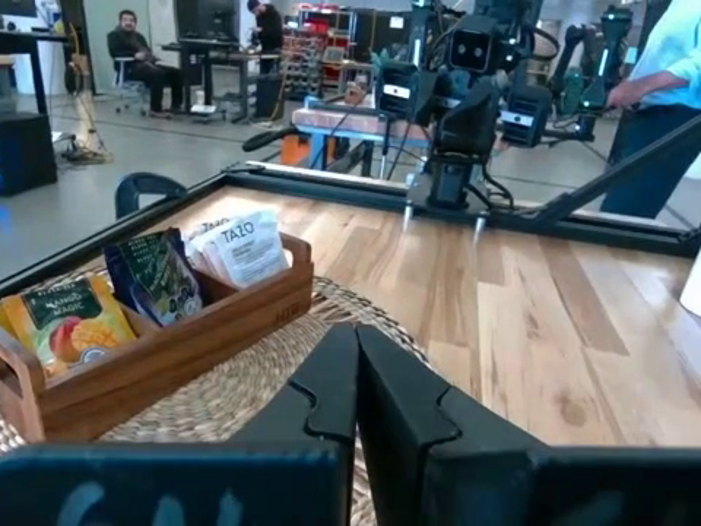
The estimated depth of pixel (x=46, y=184) from the camera is 3.213 m.
Comparing pixel (x=121, y=228) with pixel (x=88, y=164), the object at greater depth is pixel (x=88, y=164).
For pixel (x=485, y=51) versus pixel (x=278, y=319), the deeper object is pixel (x=485, y=51).
Of pixel (x=308, y=221) and pixel (x=516, y=475), the one nearer the lens is pixel (x=516, y=475).
The vector from pixel (x=46, y=184) to pixel (x=485, y=51) has a length of 3.569 m.
